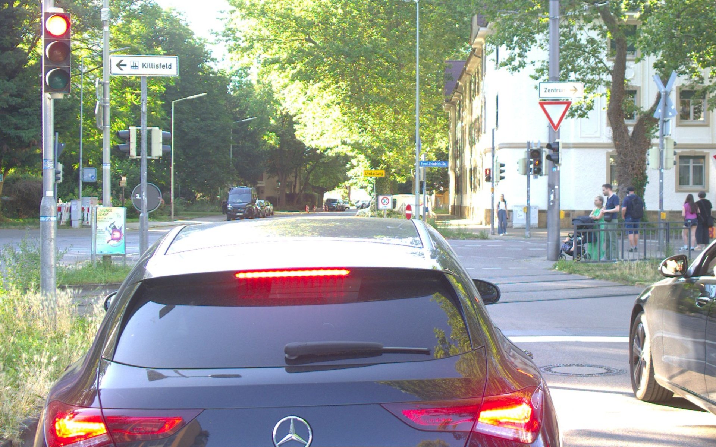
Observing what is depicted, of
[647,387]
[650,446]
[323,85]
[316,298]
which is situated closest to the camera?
[316,298]

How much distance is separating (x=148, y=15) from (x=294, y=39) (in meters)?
7.59

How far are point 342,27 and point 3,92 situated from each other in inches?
649

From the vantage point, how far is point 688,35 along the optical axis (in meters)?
36.0

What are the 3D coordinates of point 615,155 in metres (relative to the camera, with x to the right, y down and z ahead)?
(11.81, -2.87, 58.10)

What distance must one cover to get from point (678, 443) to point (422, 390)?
4524 mm

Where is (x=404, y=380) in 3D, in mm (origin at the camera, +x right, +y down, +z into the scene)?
(143, 478, 3789)

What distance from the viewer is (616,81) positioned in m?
48.4

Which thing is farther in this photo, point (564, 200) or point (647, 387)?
point (564, 200)

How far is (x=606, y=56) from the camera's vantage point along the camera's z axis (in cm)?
4735

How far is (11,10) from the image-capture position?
201 feet

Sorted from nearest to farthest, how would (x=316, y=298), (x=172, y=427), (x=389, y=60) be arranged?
(x=172, y=427) → (x=316, y=298) → (x=389, y=60)

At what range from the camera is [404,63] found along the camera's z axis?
64.0m

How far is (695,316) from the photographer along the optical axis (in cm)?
790

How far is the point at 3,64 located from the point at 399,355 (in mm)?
59432

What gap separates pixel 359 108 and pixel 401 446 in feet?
240

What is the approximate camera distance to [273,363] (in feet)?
12.4

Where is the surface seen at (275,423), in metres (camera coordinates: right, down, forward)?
(-0.23, 0.58, 3.63)

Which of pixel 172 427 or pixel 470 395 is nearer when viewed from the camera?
pixel 172 427

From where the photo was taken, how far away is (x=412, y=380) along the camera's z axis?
3.74 meters

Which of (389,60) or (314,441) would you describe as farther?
(389,60)

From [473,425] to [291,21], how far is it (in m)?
63.1

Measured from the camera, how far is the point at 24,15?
2454 inches
